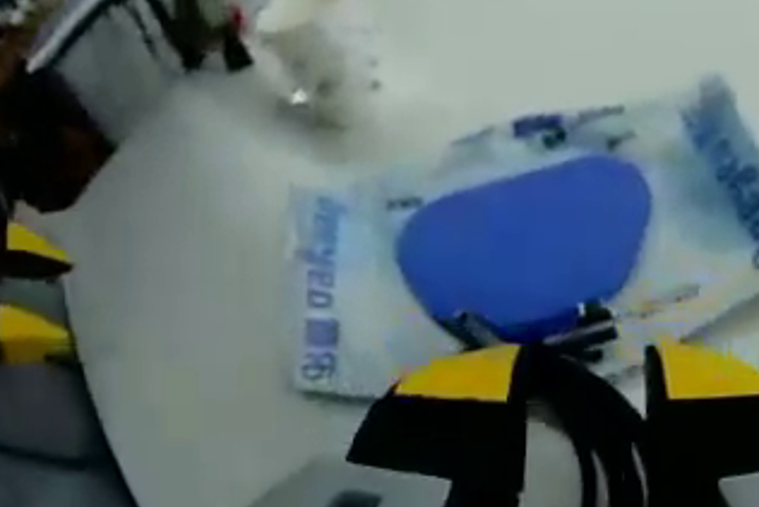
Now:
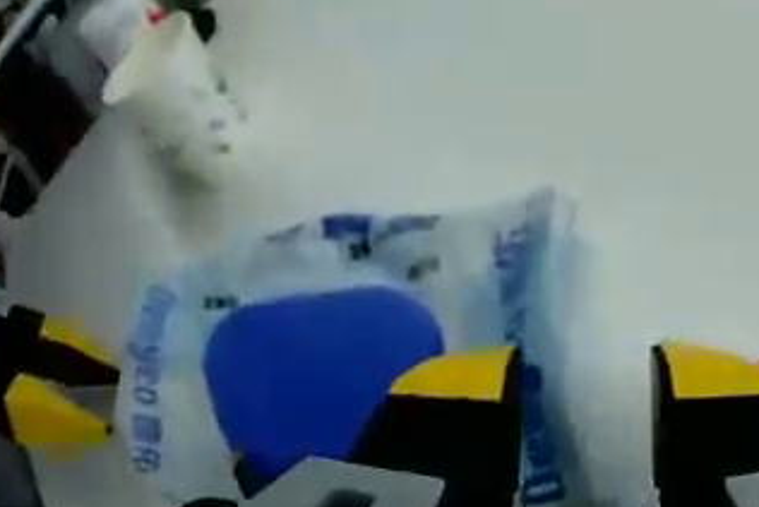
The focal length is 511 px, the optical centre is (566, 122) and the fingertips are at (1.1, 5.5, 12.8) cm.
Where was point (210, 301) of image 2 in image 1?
[393, 203]
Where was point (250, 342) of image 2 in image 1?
[445, 228]
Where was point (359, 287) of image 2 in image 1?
[560, 162]
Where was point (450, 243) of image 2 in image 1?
[641, 120]
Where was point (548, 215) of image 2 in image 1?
[725, 87]
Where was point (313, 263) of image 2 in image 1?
[502, 157]
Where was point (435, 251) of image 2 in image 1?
[629, 126]
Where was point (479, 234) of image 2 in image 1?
[665, 110]
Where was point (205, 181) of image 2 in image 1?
[348, 117]
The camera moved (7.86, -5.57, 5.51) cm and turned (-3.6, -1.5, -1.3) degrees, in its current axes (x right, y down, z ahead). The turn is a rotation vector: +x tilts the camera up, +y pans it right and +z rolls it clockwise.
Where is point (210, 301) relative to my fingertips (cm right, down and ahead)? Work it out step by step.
Same point in image 1: (393, 203)
Lens distortion: too large to triangulate
Depth by eye ≈ 17.3 cm
Right of the camera ≈ -15.6 cm
Down from the camera ≈ 7.8 cm
From the fingertips = (right, down, depth) − fingertips = (-15.6, 7.8, 17.3) − (1.1, 5.5, 12.8) = (-16.7, 2.3, 4.5) cm
Between the fingers? no
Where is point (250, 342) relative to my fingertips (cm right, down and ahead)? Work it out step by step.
Same point in image 1: (445, 228)
Lens distortion: too large to triangulate
Depth by eye ≈ 15.6 cm
Right of the camera ≈ -12.2 cm
Down from the camera ≈ 8.5 cm
From the fingertips = (right, down, depth) − fingertips = (-12.2, 8.5, 15.6) − (1.1, 5.5, 12.8) = (-13.3, 3.0, 2.8) cm
Between the fingers? no
